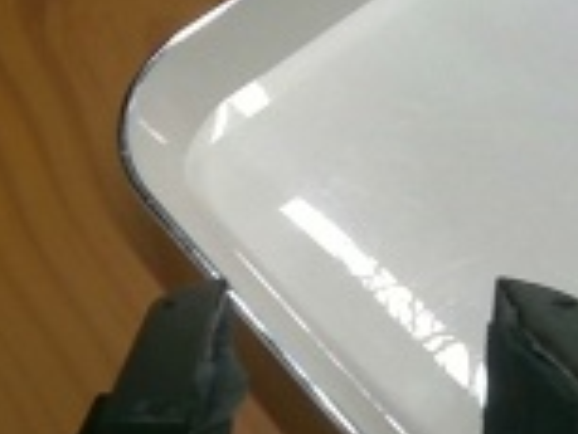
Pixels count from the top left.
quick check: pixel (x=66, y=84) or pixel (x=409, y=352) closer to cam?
Pixel (x=409, y=352), by the look of it.

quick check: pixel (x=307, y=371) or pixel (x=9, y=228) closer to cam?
Pixel (x=307, y=371), by the look of it.

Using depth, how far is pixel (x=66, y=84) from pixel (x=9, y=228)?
About 4.1 centimeters.

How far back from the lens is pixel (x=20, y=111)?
Around 20.2 centimeters.

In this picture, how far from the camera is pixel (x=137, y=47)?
Its depth is about 20.7 centimeters.

